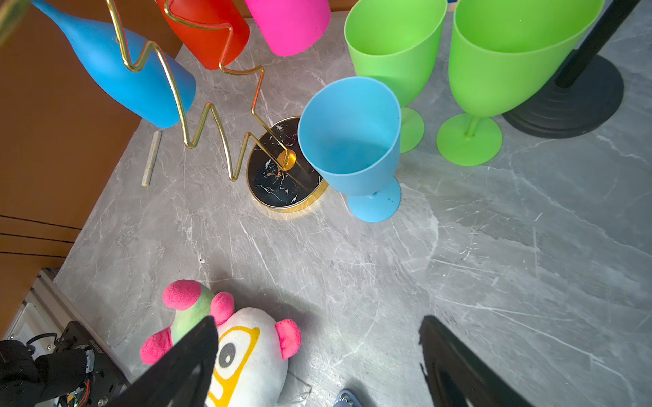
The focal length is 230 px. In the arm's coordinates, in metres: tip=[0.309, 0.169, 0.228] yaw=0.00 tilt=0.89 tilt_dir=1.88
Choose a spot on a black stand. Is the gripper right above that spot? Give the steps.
Black stand: pixel (578, 99)
Spot straight below the gripper: (377, 301)
Offset right in the picture ≈ 0.246 m
Offset up in the picture ≈ 0.200 m
Picture right, in the arm's axes = (cos(yaw), sin(yaw)) = (cos(0.00), sin(0.00)) = (1.000, 0.000)
Picture up, in the arm's axes = (-sin(yaw), cos(yaw)) = (0.000, 1.000)
Move = offset right · picture right + offset up · picture up = 0.246 · (1.000, 0.000) + 0.200 · (0.000, 1.000) = (0.246, 0.200) m
New position = tip + move = (0.309, 0.169) + (0.246, 0.200) = (0.555, 0.369) m
Length of the move = √(0.246² + 0.200²) = 0.317 m
Lined up (within 0.02 m)? 0.317 ≥ 0.02, so no
